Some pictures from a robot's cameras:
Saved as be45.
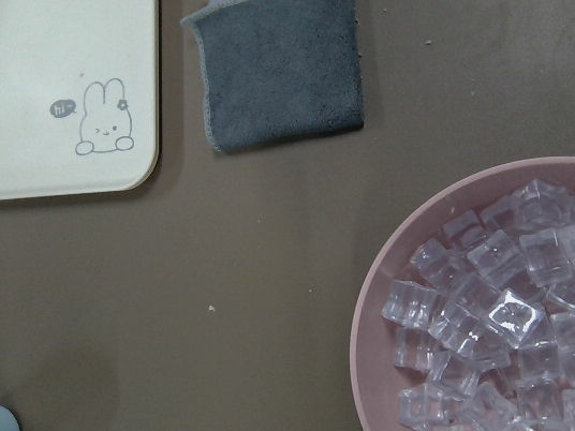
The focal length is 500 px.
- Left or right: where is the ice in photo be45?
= right
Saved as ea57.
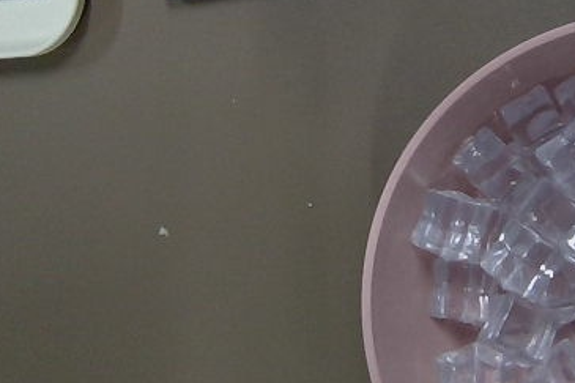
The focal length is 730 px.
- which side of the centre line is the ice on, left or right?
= right
